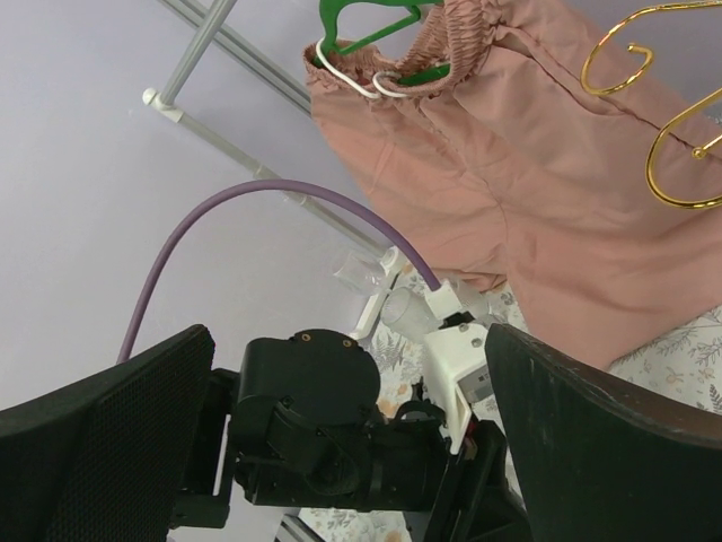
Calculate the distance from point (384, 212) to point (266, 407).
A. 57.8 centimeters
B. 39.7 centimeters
A. 57.8 centimeters
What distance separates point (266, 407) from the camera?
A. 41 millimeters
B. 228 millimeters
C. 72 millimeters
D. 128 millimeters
B. 228 millimeters
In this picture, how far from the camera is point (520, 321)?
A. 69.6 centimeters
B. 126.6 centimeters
A. 69.6 centimeters
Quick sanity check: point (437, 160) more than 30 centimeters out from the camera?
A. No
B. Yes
B. Yes
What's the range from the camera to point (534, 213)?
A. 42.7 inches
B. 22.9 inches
B. 22.9 inches
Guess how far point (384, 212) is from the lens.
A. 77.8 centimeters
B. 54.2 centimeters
A. 77.8 centimeters
